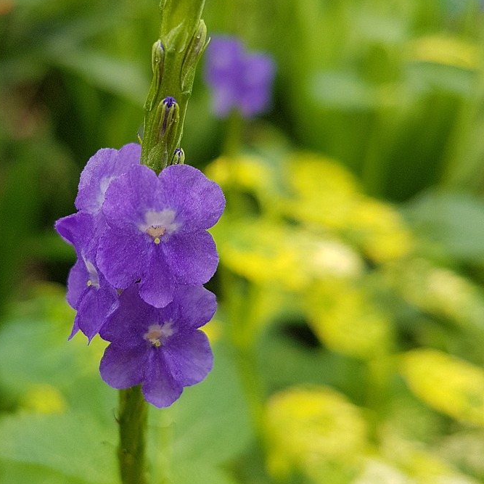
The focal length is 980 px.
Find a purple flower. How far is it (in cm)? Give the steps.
Pixel: (160, 231)
Endpoints: (141, 297), (186, 164)
Apparent size = √((186 - 141)² + (297 - 164)²) = 140 px
Real size ≈ 1.2 cm
Depth = focal length × real size / apparent size = 980 × 1.2 / 140 = 8.4 cm
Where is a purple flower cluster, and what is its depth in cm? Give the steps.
Pixel: (145, 271)
Endpoints: (132, 144), (160, 406)
Apparent size = √((160 - 132)² + (406 - 144)²) = 263 px
Real size ≈ 2.4 cm
Depth = focal length × real size / apparent size = 980 × 2.4 / 263 = 8.9 cm
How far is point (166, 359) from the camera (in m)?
0.090
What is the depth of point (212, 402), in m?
0.144
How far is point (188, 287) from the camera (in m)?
0.090
